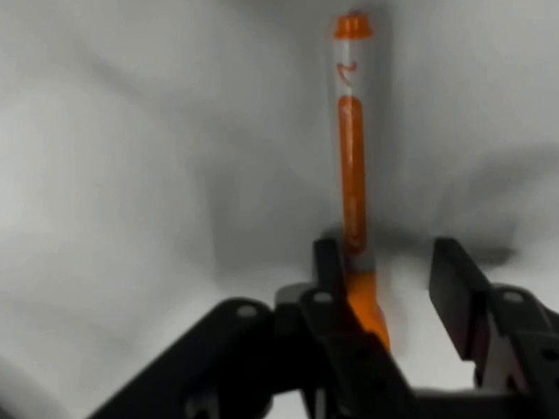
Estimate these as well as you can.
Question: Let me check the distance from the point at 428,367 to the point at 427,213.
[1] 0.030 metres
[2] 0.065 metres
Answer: 2

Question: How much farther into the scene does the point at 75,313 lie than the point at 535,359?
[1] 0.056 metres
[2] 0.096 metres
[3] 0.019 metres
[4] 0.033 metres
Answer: 2

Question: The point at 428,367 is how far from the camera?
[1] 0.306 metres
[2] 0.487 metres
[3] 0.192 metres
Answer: 3

